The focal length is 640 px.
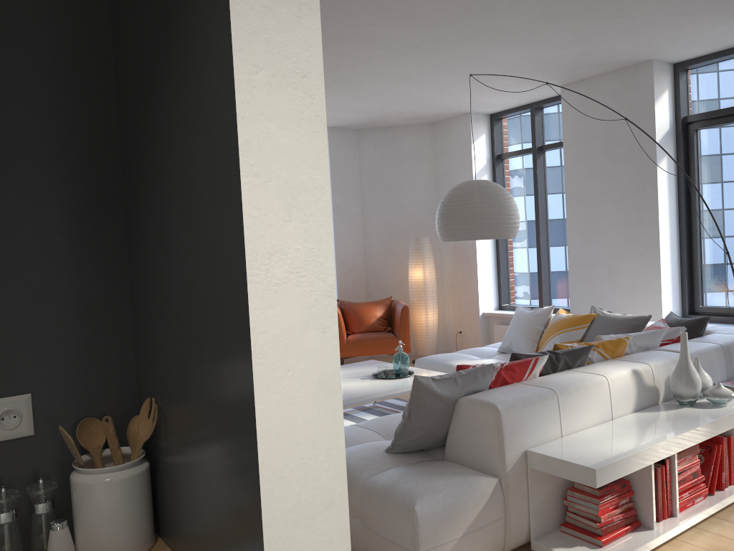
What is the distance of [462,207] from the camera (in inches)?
170

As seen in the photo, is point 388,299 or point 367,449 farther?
point 388,299

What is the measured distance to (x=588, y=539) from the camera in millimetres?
2850

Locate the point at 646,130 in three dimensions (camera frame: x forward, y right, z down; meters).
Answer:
(5.80, 2.56, -1.32)

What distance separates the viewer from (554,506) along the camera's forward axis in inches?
117

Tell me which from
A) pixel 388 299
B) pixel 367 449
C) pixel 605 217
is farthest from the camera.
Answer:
pixel 388 299

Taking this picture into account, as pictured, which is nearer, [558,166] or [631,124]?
[631,124]

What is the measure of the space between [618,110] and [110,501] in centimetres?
593

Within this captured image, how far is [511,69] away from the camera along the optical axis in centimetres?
580

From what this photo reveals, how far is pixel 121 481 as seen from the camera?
4.04ft

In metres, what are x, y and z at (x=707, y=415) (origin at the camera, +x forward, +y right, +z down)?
(3.24, 1.74, 0.72)

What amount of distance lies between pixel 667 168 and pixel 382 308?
3.36 m

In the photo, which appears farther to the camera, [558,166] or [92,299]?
[558,166]

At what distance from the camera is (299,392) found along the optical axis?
96cm

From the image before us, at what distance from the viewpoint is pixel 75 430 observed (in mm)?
1331

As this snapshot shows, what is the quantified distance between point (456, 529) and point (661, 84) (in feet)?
15.8

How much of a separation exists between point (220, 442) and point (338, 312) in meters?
6.04

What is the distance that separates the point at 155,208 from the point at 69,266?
26 cm

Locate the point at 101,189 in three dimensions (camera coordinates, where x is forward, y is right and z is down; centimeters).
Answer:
(136, -57, -18)

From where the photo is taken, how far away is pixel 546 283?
735 centimetres

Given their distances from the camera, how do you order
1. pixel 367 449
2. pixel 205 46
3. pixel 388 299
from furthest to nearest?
pixel 388 299 → pixel 367 449 → pixel 205 46

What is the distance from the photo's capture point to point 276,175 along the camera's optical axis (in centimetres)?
93

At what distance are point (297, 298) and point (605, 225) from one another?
19.1 ft
